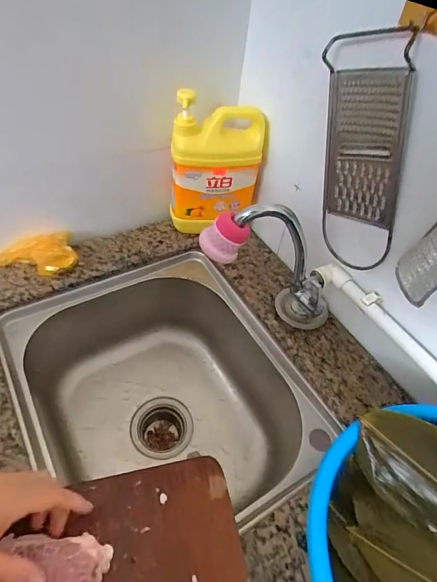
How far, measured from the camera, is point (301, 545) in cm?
40.7

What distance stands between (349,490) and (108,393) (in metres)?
0.45

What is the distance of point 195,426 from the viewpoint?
688 millimetres

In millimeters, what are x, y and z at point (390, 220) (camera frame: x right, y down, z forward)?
(218, -89, 473)

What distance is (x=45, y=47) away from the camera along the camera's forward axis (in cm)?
24.0

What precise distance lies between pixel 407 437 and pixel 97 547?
311 millimetres

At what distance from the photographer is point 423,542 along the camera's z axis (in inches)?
13.53

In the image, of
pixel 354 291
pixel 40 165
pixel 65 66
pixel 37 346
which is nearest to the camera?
pixel 65 66

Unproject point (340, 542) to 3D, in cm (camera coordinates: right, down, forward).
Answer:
(12.0, 24.8, 37.0)

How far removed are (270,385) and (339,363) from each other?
24.9cm

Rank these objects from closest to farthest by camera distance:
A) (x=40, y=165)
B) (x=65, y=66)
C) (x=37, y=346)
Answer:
(x=65, y=66)
(x=40, y=165)
(x=37, y=346)

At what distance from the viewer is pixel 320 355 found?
0.56m

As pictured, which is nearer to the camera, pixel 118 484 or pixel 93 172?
pixel 118 484

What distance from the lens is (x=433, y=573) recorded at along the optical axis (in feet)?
1.09

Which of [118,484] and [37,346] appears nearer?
[118,484]

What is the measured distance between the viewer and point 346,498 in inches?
15.15

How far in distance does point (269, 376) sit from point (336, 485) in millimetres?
386

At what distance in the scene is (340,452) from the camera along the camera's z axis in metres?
0.37

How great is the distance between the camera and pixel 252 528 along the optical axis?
1.372ft

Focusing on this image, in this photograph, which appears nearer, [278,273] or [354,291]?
[354,291]

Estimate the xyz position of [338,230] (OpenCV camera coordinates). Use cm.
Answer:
(24.0, -12.0, 74.9)

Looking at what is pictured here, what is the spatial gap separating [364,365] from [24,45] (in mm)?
542

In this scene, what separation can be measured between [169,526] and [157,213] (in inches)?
19.86
